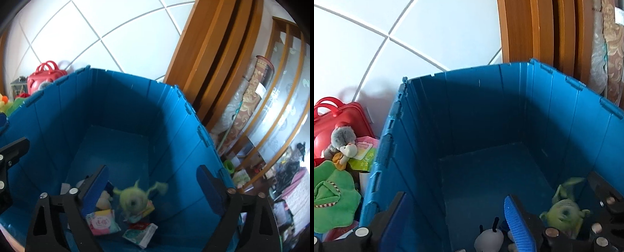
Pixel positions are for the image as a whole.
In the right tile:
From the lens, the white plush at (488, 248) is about 30.8 centimeters away.
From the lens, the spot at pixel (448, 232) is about 37.5 centimeters away.
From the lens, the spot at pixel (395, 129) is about 25.5 centimeters away.
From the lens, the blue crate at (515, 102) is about 51.7 centimeters away.
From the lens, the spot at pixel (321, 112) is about 54.0 centimeters away.
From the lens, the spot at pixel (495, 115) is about 53.0 centimeters away.
